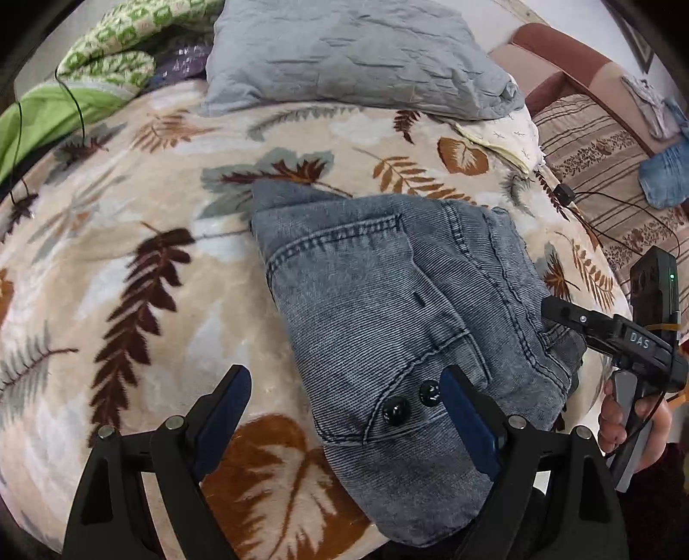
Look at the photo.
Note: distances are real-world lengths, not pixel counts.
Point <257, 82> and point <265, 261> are 36.1 centimetres apart.
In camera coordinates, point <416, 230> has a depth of 16.7 centimetres.
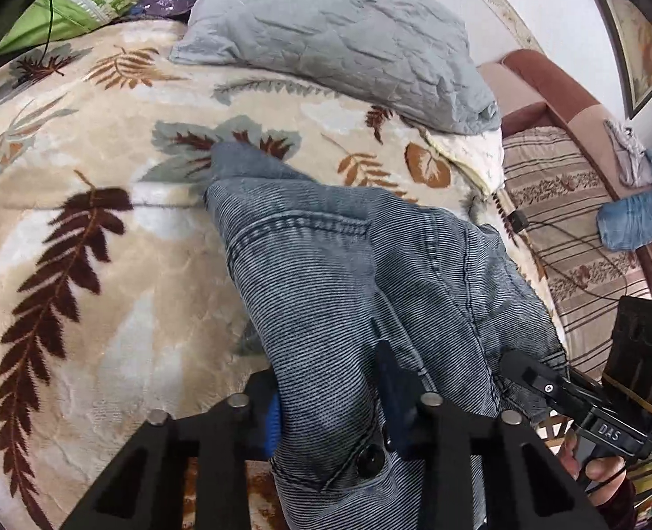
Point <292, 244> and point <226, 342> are 6.6 centimetres apart.
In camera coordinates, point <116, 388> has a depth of 9.3 centimetres.
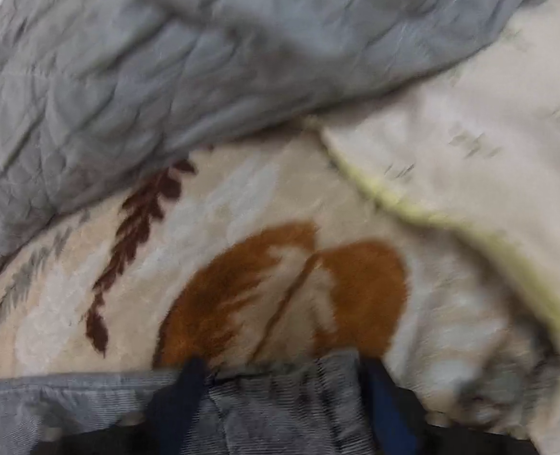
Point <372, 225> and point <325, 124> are 7.5 centimetres apart.
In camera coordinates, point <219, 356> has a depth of 12.7 centimetres.
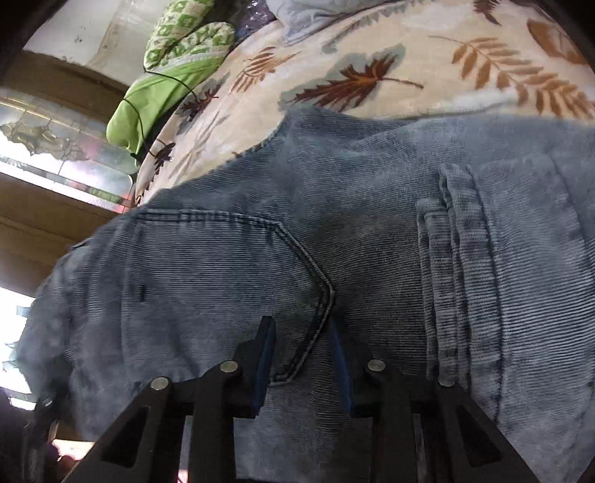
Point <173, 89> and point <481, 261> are 59.2 centimetres apart.
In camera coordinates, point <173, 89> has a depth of 38.8 centimetres.
